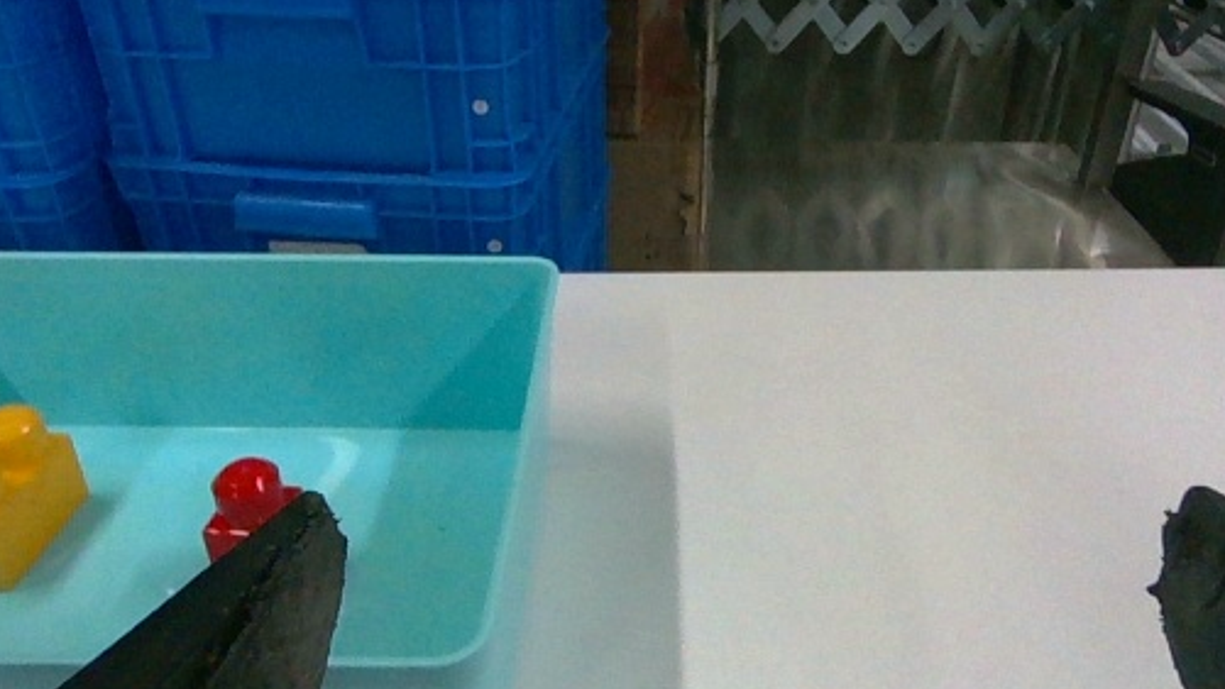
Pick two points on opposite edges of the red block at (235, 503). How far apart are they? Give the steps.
True size ≈ 3.7 cm
Edges: (204, 530), (276, 468)
Size in the image = √((276 - 204)² + (530 - 468)²) = 95 px
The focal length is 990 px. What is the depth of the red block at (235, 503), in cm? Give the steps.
Distance from the camera = focal length × true size / size in the image = 990 × 3.7 / 95 = 38.6 cm
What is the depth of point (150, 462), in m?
0.485
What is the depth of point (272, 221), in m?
0.702
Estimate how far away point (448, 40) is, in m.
0.644
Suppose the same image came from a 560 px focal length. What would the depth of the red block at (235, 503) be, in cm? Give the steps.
Distance from the camera = focal length × true size / size in the image = 560 × 3.7 / 95 = 21.8 cm
